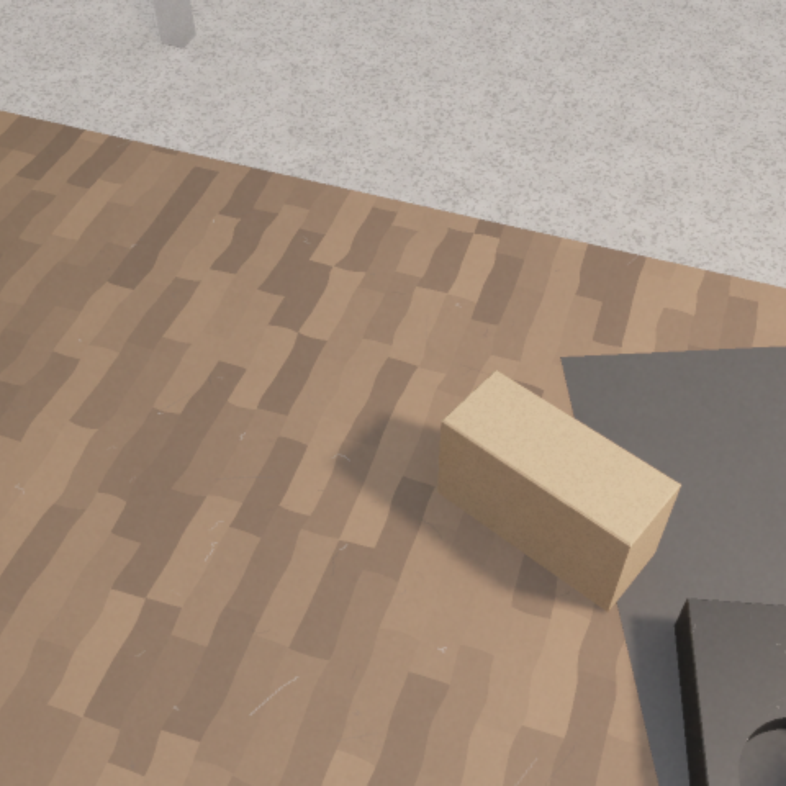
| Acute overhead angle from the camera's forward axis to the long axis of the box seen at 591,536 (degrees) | 49° |
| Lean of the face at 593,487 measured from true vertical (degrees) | 90° |
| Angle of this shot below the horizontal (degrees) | 50° |
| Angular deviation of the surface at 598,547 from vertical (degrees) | 0° |
